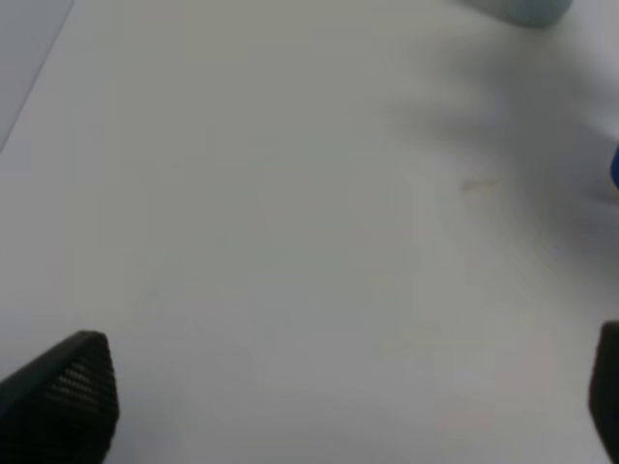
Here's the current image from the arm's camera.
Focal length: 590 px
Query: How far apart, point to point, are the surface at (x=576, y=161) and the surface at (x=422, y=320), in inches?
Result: 7.2 inches
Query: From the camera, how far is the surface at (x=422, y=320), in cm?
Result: 35.9 centimeters
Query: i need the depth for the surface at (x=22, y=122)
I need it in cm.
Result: 47.4 centimeters
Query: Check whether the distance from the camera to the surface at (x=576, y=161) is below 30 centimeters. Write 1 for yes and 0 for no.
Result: 0
